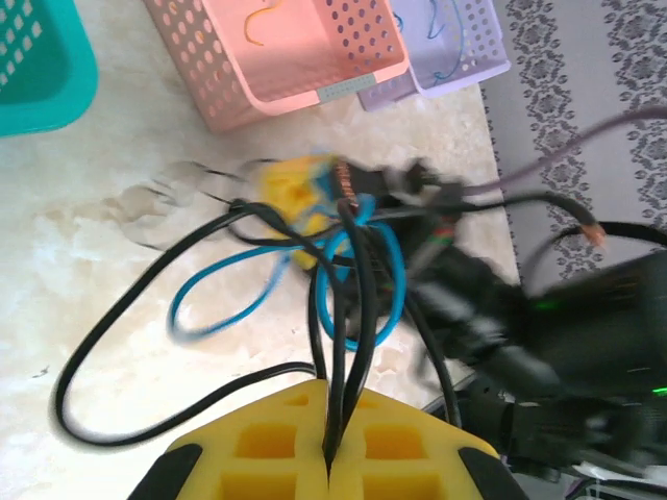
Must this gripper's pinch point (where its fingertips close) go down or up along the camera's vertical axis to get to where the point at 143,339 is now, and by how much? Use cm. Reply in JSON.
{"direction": "down", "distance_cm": 2.8}

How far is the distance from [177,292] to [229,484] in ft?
0.907

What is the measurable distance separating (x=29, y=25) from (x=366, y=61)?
317 millimetres

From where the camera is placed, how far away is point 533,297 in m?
0.209

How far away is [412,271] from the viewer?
19.6cm

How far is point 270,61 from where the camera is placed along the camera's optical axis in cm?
39.9

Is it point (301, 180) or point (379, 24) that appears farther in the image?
point (379, 24)

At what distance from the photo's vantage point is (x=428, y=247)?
190 millimetres

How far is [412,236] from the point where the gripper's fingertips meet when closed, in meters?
0.112

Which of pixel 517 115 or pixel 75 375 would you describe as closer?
pixel 75 375

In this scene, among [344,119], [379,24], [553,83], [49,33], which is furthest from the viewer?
[553,83]

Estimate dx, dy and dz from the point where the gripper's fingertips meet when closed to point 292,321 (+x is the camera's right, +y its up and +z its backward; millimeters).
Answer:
(-33, -29, -290)

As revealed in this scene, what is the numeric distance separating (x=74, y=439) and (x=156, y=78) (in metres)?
0.270

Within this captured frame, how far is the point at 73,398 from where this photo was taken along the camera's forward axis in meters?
0.265

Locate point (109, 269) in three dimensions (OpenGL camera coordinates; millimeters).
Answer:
(-153, -11, -288)

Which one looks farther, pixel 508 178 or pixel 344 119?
pixel 508 178

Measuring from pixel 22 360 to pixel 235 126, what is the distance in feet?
0.727

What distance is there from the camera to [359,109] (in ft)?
1.574

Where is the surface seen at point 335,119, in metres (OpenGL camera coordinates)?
(0.009, 0.148, -0.452)

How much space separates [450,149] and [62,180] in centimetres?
49.7

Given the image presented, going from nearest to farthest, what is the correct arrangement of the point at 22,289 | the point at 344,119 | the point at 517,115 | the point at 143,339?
1. the point at 22,289
2. the point at 143,339
3. the point at 344,119
4. the point at 517,115

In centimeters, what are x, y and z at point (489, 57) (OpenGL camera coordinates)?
(23.4, 28.2, -58.5)

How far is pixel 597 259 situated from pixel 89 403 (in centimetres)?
72.9

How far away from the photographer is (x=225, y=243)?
0.349m

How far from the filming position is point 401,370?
0.473 m

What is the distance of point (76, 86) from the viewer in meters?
0.193

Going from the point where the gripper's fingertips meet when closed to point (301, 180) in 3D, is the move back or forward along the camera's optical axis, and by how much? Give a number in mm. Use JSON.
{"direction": "forward", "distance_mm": 111}
